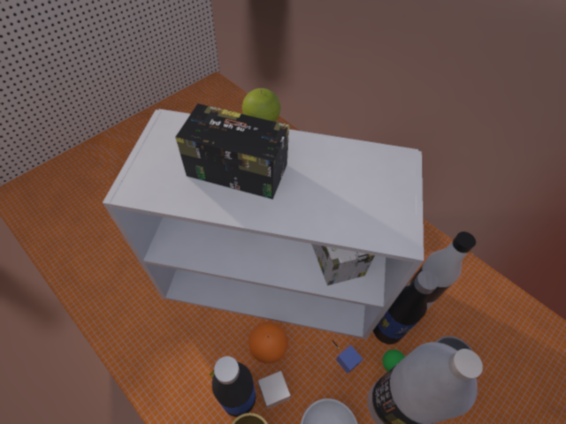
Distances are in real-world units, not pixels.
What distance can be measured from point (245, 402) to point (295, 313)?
0.223 m

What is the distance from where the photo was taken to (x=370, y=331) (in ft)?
2.275

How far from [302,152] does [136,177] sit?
0.235 m

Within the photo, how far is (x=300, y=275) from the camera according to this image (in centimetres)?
61.9

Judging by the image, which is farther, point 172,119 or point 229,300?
point 229,300

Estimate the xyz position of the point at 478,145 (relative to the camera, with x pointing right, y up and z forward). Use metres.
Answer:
(1.182, 0.403, 2.294)

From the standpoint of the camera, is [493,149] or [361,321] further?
[493,149]

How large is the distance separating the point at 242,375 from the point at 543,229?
201.2 cm

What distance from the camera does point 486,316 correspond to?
764 mm

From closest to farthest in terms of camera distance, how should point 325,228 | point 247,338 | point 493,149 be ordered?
point 325,228 < point 247,338 < point 493,149

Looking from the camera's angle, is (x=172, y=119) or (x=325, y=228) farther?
(x=172, y=119)

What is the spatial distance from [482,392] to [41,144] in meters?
1.092

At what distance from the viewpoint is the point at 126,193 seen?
503 mm

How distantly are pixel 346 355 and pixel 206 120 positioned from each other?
0.475 metres

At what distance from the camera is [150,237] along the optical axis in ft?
2.095

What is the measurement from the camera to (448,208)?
6.639 feet

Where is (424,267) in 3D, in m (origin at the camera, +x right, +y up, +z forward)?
(0.254, -0.099, 0.680)

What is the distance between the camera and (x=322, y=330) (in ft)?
2.425

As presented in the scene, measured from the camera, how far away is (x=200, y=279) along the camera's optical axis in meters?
0.783

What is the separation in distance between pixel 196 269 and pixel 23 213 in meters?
0.528

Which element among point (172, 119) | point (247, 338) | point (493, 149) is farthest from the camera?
point (493, 149)

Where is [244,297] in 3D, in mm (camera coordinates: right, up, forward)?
(-77, -171, 764)

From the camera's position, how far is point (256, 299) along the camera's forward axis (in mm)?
763
